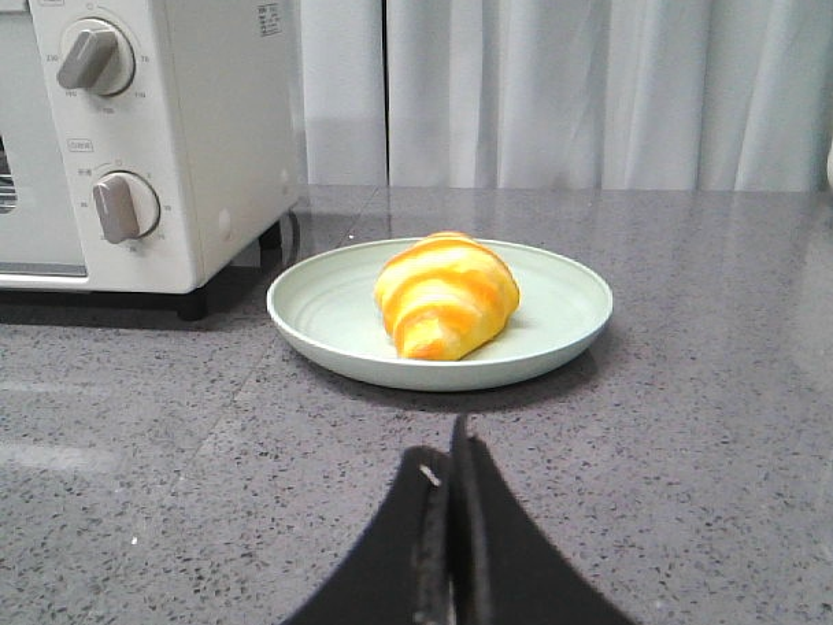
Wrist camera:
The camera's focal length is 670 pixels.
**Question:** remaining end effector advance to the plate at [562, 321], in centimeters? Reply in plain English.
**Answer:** The along-axis distance from the fingertips to the plate at [562, 321] works out to 27.3 cm.

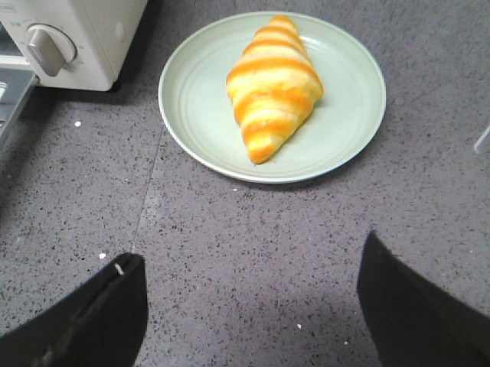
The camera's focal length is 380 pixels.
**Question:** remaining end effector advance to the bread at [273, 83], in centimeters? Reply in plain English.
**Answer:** The along-axis distance from the fingertips to the bread at [273, 83] works out to 21.4 cm.

